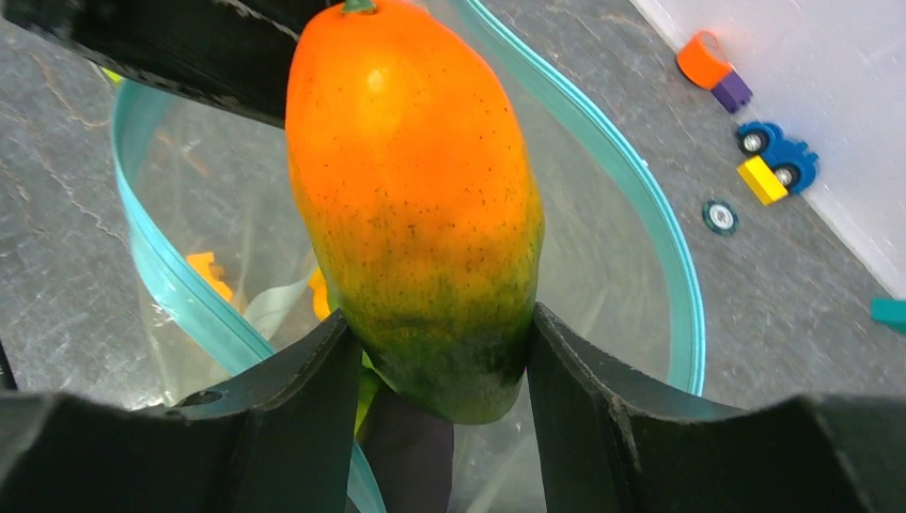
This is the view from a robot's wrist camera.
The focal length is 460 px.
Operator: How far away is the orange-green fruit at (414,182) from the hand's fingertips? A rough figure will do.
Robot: Distance is 3 inches.
